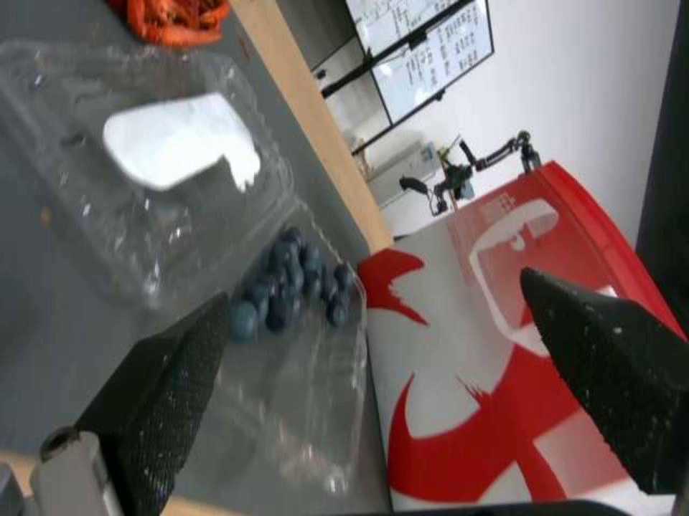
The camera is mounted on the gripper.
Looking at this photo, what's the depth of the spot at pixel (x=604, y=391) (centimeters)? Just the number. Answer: 8.2
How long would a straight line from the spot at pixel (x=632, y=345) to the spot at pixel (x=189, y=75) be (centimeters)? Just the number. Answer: 28.5
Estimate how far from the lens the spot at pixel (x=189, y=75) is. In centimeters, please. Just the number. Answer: 26.1
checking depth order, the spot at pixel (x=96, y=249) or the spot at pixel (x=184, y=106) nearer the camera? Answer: spot at pixel (x=96, y=249)
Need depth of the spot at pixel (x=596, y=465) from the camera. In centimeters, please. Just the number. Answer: 29.7
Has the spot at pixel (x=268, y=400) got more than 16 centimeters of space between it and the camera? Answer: Yes.
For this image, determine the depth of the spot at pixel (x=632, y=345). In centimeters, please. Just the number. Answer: 7.4
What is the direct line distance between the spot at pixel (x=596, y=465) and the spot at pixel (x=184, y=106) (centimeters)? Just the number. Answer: 38.7
